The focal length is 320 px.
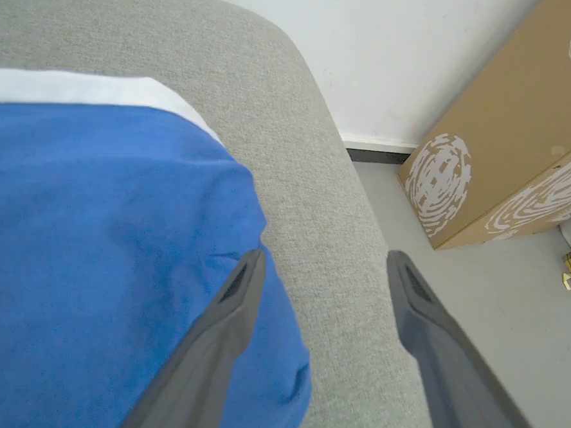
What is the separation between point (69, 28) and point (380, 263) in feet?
0.912

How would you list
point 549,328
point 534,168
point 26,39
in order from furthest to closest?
point 549,328
point 534,168
point 26,39

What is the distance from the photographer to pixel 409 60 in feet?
1.989

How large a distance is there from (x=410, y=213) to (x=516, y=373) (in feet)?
1.394

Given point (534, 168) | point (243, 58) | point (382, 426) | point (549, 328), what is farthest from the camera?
point (549, 328)

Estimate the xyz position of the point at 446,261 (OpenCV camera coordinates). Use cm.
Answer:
(39.1, 11.6, 73.0)

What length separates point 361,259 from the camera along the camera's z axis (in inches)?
8.33

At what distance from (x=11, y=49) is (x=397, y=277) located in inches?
10.41

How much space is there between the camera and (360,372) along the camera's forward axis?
169 mm

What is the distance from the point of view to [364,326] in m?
0.184

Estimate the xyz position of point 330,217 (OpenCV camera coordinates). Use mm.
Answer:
(32, 3, 224)

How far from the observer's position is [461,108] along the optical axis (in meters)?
0.640

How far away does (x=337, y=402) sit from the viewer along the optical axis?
0.157 m

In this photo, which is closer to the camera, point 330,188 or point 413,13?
point 330,188

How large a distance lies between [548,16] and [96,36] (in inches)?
25.23

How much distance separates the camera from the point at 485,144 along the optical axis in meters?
0.585

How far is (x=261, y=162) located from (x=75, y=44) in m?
0.151

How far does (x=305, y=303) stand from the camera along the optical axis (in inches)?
7.15

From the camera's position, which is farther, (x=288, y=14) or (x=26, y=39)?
(x=288, y=14)

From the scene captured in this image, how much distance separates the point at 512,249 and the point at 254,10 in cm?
86.8

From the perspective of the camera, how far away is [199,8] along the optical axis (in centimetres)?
33.8

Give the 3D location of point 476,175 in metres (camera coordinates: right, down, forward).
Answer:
(0.391, -0.080, 0.607)
